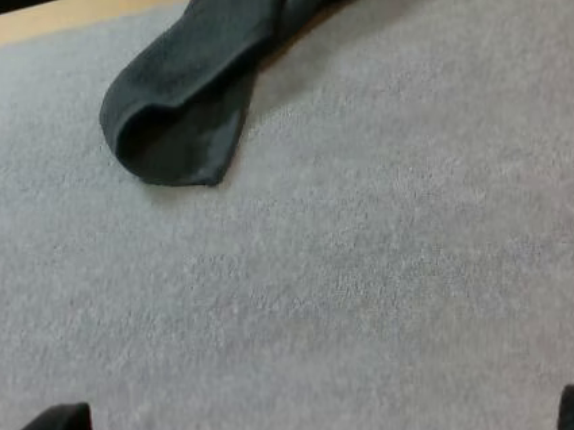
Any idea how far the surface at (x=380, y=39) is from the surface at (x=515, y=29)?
Approximately 9cm.

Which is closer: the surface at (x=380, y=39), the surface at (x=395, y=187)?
That would be the surface at (x=395, y=187).

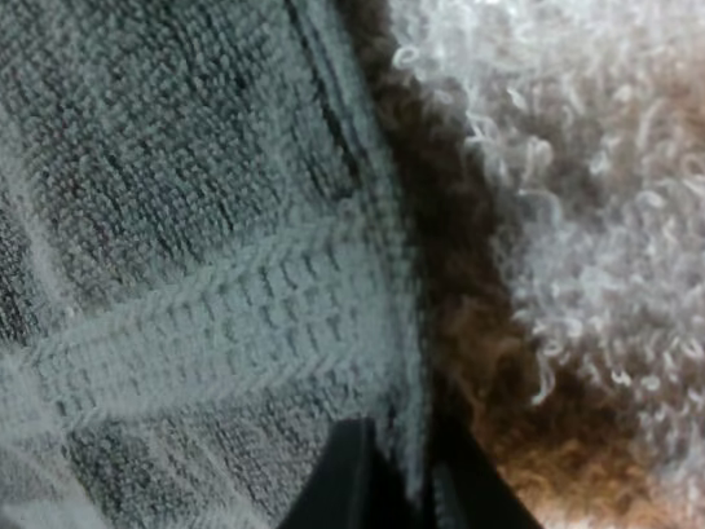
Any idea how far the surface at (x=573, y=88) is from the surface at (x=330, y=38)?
Approximately 3cm.

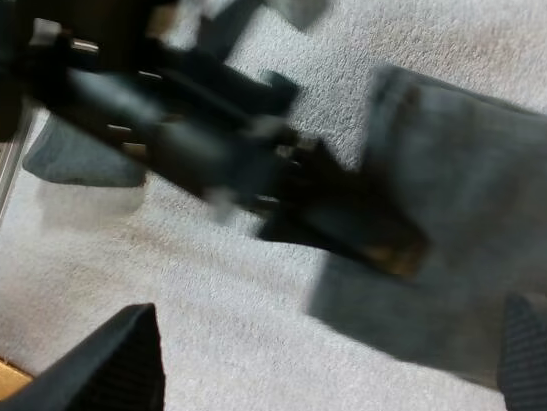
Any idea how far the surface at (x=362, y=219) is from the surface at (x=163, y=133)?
Approximately 9cm.

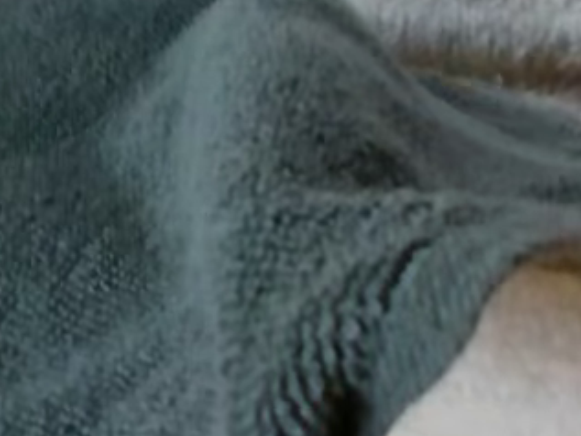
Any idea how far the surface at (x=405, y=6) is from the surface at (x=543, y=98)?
Approximately 6cm.

